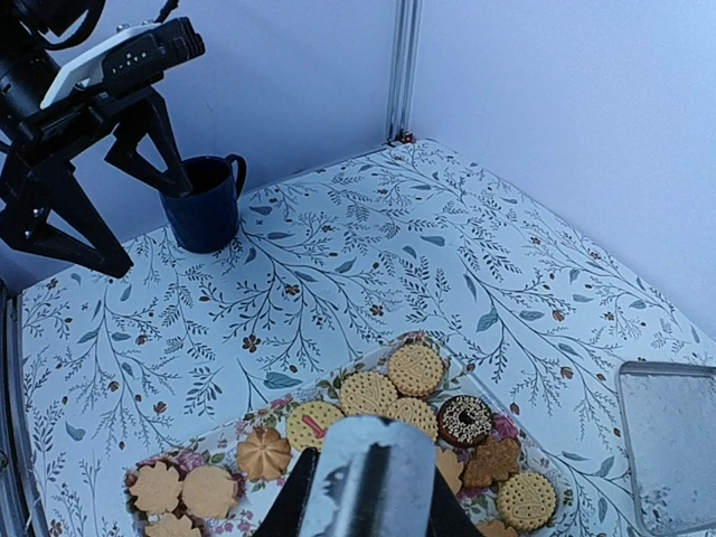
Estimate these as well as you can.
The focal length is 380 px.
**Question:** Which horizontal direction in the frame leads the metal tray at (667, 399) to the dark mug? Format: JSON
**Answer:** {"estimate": "left"}

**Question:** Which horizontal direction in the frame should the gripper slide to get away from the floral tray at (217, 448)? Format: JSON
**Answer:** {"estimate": "right"}

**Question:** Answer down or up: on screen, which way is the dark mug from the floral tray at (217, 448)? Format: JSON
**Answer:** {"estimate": "up"}

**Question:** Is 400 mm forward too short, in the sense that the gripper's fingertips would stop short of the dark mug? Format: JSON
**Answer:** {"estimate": false}

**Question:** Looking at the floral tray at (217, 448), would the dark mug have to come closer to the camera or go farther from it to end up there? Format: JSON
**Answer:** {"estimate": "closer"}

